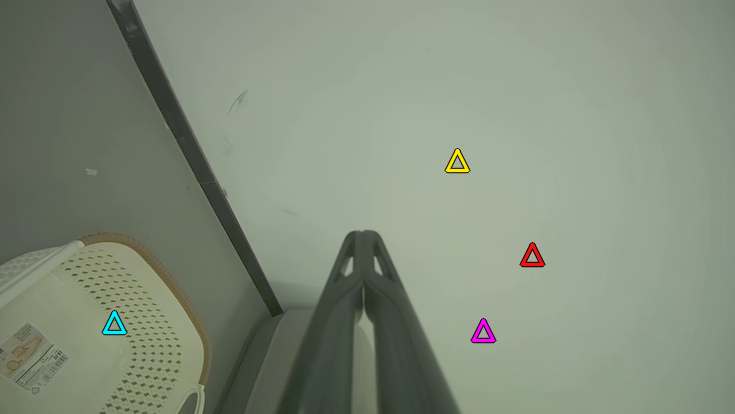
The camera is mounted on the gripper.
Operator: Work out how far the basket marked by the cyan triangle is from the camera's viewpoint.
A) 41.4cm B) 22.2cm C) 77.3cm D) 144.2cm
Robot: A) 41.4cm
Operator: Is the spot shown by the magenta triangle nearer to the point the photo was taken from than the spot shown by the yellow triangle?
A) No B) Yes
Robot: A) No
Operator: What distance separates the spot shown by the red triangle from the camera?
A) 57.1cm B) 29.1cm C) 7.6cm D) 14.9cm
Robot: A) 57.1cm
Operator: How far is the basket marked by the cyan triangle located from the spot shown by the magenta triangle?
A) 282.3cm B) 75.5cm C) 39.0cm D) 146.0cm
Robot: B) 75.5cm
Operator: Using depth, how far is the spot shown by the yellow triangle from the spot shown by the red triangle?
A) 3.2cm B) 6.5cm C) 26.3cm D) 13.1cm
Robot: C) 26.3cm
